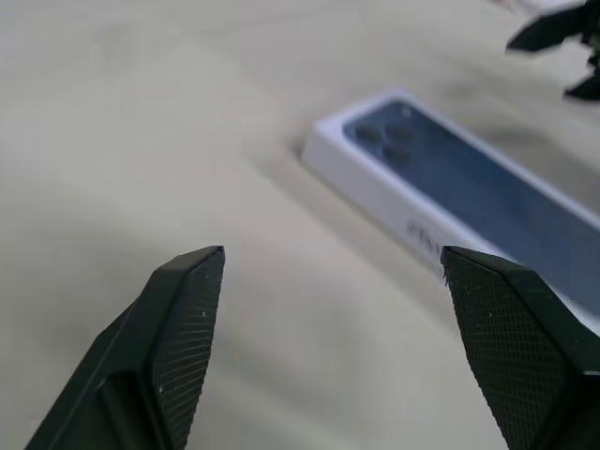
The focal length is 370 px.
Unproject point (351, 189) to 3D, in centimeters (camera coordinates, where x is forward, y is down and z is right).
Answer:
(19.7, -2.0, 2.7)

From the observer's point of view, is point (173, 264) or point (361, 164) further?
point (361, 164)

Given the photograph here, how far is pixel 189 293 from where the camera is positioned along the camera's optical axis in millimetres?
74

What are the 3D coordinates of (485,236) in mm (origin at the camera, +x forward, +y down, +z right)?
(175, 4, 88)

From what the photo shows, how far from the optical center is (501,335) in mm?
74

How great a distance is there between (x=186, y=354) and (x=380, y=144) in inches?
6.32

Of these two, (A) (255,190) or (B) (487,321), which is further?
(A) (255,190)

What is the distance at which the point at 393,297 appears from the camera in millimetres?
166

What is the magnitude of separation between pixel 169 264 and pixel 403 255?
13.1cm

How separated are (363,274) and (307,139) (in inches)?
3.19

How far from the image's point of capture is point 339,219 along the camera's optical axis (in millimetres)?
189

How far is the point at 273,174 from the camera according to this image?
0.198m

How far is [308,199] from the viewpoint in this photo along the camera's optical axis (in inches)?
7.59

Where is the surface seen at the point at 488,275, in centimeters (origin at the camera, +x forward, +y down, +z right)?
(7.8, 1.0, 4.0)

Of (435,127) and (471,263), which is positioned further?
(435,127)

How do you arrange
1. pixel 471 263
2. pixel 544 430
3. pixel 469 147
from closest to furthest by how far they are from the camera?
pixel 544 430, pixel 471 263, pixel 469 147

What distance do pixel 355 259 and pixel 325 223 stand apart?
0.024 meters

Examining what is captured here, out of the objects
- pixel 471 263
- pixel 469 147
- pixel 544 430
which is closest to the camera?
pixel 544 430

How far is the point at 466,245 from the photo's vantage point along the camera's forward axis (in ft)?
0.559

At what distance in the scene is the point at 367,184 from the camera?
190mm

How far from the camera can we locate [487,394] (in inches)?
3.02

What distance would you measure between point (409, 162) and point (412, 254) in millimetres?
49

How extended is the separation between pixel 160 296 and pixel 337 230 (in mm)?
125
